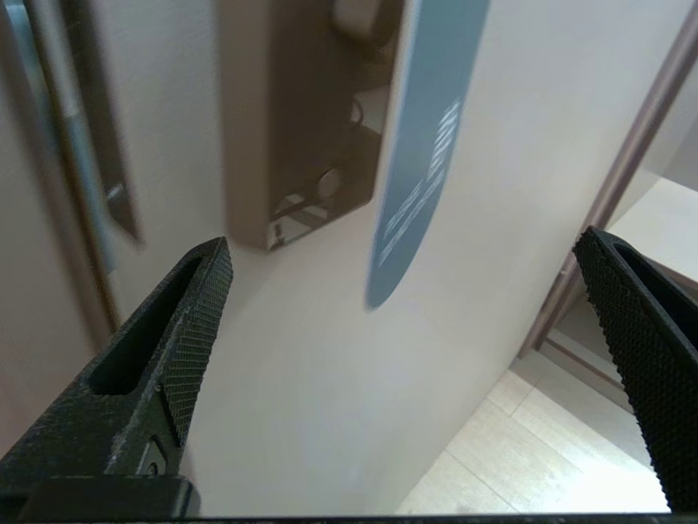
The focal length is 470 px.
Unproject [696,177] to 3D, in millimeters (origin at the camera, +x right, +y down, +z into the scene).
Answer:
(916, -224, 1215)

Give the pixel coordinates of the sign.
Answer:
[417, 167]

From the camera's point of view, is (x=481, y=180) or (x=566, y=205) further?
(x=566, y=205)

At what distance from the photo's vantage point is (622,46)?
560 mm

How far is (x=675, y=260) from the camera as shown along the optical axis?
972mm

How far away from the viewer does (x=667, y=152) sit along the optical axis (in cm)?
111.7

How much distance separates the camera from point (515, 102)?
1.315 ft

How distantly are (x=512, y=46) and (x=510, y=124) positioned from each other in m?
0.08

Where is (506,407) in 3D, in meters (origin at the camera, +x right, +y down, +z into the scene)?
(0.366, 0.337, 1.086)

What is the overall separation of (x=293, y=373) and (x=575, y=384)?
104.9cm

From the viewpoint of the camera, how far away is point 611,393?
1126 millimetres

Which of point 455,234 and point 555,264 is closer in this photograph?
point 455,234

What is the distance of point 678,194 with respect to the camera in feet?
3.94

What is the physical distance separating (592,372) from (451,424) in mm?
470

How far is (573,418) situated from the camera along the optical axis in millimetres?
1085

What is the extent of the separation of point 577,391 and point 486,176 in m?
0.92

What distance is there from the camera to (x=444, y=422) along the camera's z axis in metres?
0.85

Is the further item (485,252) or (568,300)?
(568,300)
